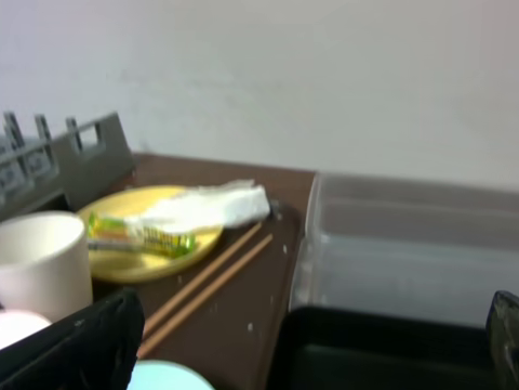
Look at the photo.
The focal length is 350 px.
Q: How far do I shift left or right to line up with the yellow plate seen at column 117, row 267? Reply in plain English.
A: The lateral offset of the yellow plate seen at column 117, row 267 from the gripper fingertips is 8.3 inches to the left.
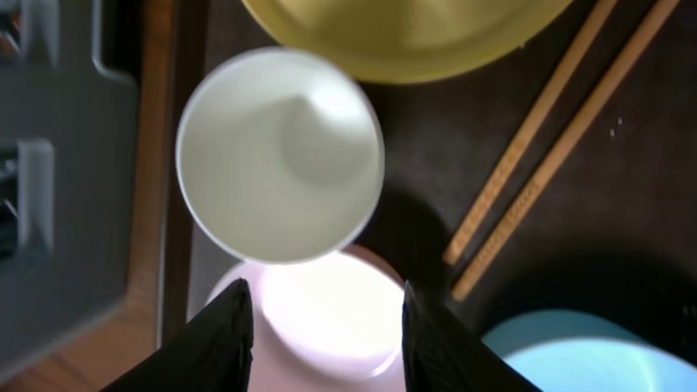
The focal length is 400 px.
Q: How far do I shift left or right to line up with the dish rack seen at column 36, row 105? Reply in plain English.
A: The lateral offset of the dish rack seen at column 36, row 105 from the gripper fingertips is 5.2 inches to the left.
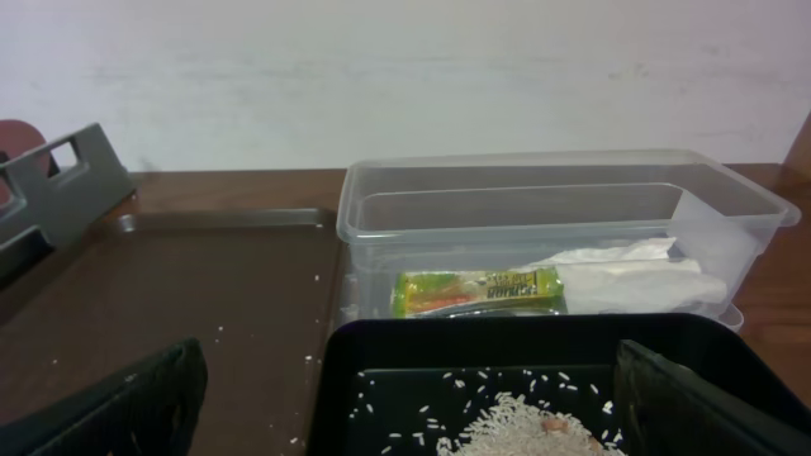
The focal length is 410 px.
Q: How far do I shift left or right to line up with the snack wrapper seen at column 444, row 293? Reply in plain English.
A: The lateral offset of the snack wrapper seen at column 444, row 293 from the gripper fingertips is 1.3 inches to the right.
